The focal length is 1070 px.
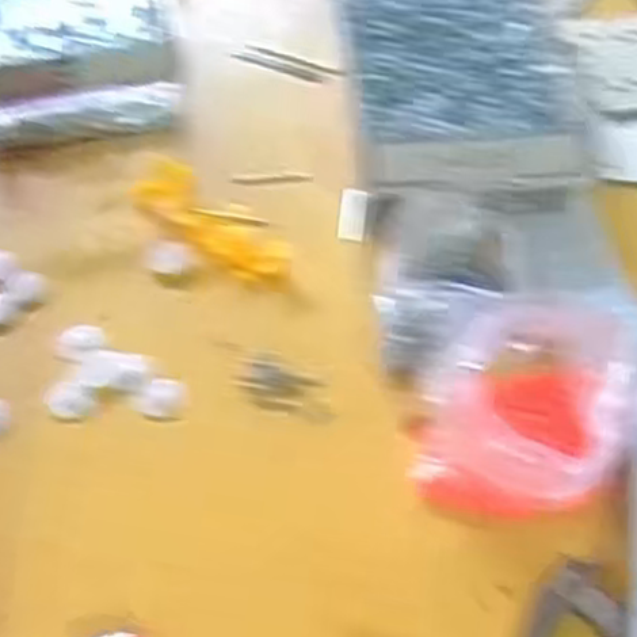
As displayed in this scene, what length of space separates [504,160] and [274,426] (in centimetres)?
18.0

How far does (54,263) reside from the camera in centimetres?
61.3

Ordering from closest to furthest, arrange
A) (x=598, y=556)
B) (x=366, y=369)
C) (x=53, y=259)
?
1. (x=598, y=556)
2. (x=366, y=369)
3. (x=53, y=259)

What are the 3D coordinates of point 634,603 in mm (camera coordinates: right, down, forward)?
(129, 116, 430)

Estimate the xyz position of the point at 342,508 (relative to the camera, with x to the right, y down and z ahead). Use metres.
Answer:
(0.011, 0.086, 0.483)

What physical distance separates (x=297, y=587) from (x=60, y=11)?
16.83 inches

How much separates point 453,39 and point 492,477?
28.9cm

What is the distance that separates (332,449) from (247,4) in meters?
0.374

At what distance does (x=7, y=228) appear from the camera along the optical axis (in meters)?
0.634

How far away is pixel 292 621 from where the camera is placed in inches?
17.54

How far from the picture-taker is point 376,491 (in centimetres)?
48.9

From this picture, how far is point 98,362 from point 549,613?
0.805ft

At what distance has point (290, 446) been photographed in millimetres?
505

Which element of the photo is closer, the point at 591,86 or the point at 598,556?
the point at 598,556

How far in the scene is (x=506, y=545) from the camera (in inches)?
18.26

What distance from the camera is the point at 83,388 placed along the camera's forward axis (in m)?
0.522

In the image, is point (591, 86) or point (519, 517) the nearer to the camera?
point (519, 517)

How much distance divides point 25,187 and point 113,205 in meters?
0.058

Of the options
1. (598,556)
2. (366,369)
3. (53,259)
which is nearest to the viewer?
(598,556)

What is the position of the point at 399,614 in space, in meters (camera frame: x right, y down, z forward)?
(0.034, 0.124, 0.448)

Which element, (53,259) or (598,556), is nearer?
(598,556)

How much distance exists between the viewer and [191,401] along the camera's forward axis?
20.42 inches

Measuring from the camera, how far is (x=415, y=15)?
25.17 inches
